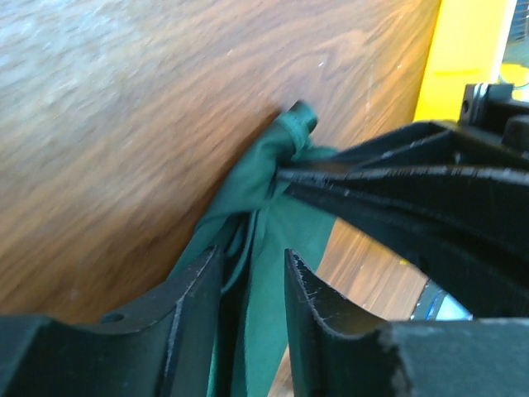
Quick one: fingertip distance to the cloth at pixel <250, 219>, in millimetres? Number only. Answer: 16
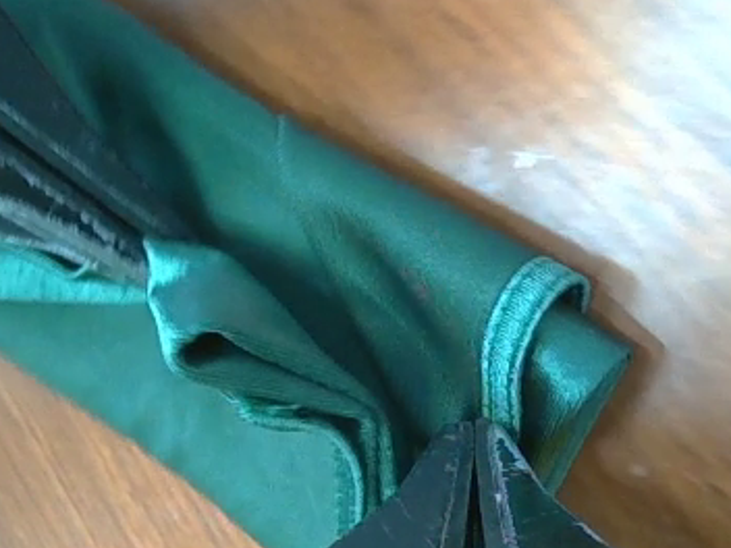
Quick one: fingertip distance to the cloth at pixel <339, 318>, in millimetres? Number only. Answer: 40
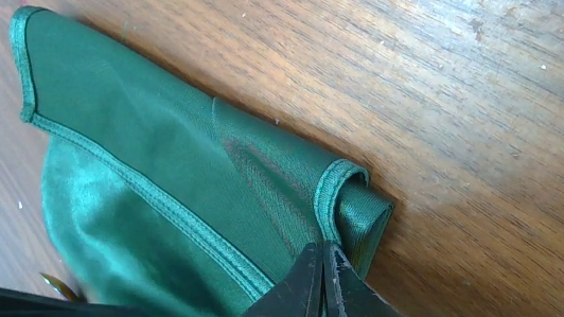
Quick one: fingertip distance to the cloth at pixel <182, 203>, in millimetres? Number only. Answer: 90
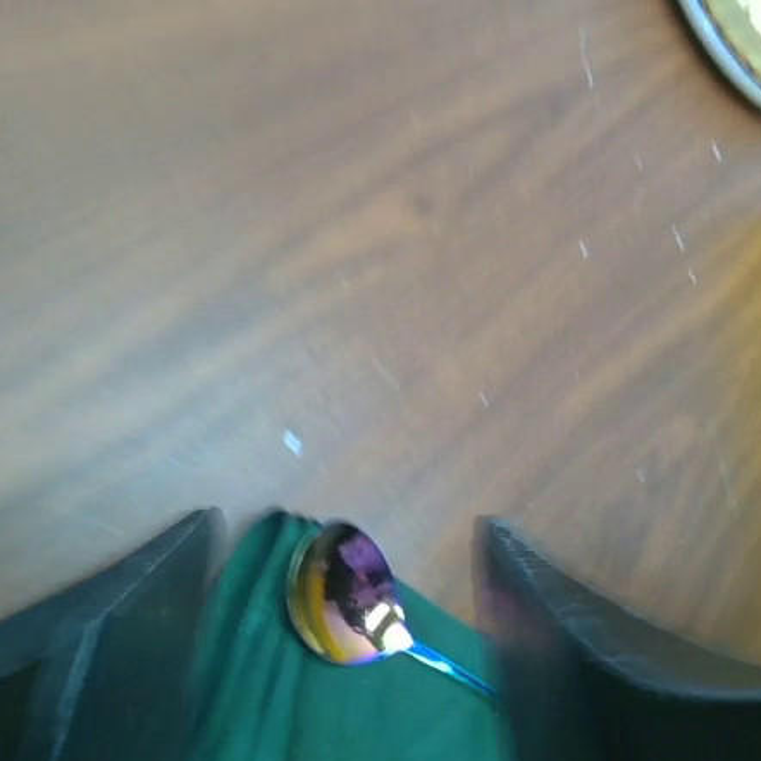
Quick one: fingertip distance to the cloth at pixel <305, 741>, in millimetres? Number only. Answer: 100
